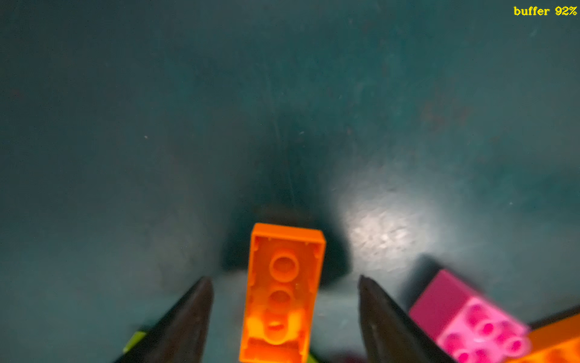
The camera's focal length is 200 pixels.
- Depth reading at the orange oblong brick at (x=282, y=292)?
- 0.089 meters
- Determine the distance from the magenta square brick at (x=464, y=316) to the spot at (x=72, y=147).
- 0.186 meters
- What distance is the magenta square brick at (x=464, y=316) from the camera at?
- 0.087 meters
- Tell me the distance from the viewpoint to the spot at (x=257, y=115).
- 0.088 meters
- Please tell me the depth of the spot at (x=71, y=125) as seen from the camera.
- 0.089 meters
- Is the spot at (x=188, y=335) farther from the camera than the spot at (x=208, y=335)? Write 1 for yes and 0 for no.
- 0
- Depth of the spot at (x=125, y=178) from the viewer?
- 0.093 meters
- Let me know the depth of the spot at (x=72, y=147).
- 0.091 meters
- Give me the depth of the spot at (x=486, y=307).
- 0.086 meters
